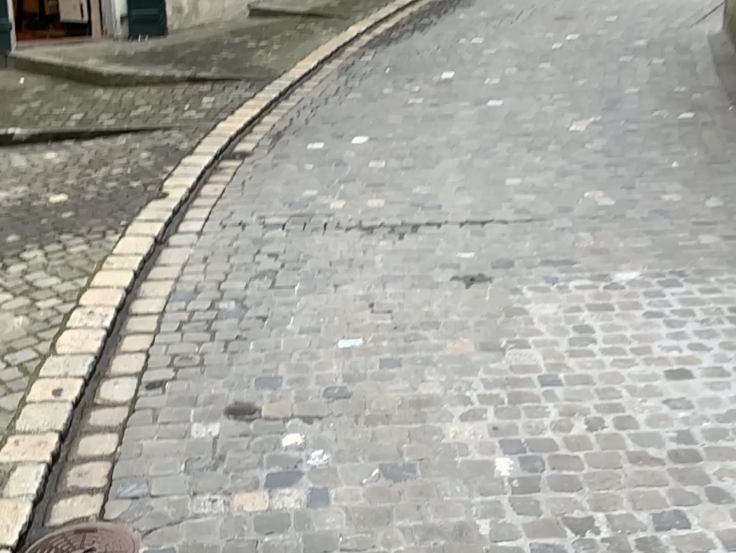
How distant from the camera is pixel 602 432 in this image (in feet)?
10.9

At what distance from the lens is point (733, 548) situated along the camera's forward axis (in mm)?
2741

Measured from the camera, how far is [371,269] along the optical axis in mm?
4731

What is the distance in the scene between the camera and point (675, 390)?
3.56 metres

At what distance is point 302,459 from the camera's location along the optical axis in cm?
324

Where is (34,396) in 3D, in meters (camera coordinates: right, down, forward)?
(-1.08, 0.38, 3.57)

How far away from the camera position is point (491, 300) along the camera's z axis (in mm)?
4346

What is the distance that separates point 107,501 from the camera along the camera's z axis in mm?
3053

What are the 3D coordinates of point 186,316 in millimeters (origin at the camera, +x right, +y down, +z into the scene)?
(-701, 156, 4301)

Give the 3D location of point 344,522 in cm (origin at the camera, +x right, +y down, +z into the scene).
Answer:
(-6, 63, 291)

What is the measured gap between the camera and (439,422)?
3420 millimetres

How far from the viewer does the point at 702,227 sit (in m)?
5.06
